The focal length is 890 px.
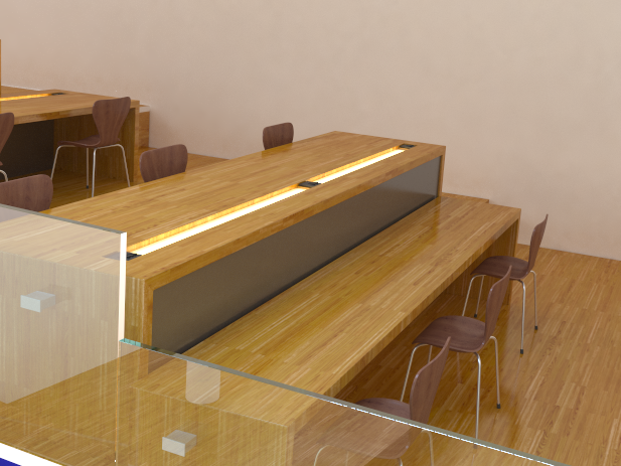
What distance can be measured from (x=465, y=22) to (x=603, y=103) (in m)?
1.21

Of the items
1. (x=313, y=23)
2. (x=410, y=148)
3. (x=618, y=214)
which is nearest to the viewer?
(x=410, y=148)

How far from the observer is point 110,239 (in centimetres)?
259

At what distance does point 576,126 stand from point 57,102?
12.2 ft

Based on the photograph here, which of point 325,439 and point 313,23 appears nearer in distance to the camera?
point 325,439

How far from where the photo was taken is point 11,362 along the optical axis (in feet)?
9.45

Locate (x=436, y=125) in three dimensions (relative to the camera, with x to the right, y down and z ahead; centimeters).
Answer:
(99, -85, 697)

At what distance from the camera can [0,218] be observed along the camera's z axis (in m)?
2.78

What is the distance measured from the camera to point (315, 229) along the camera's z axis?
3.86 metres

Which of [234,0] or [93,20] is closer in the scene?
[234,0]

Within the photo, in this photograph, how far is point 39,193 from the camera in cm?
357

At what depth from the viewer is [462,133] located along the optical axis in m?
6.90

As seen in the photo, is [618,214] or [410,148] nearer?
[410,148]

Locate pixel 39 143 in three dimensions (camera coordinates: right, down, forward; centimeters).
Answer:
(-201, -67, 681)

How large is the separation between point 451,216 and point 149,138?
3902 millimetres

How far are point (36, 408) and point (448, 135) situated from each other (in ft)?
15.4

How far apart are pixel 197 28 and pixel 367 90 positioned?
1.64 metres

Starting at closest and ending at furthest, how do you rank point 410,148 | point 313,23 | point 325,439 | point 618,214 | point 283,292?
1. point 325,439
2. point 283,292
3. point 410,148
4. point 618,214
5. point 313,23

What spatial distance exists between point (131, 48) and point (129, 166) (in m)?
1.77

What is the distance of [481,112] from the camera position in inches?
268

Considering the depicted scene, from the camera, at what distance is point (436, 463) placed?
87.1 inches

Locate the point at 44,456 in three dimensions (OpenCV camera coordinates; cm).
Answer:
(-82, 69, 289)

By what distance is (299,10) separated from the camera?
7.25 m
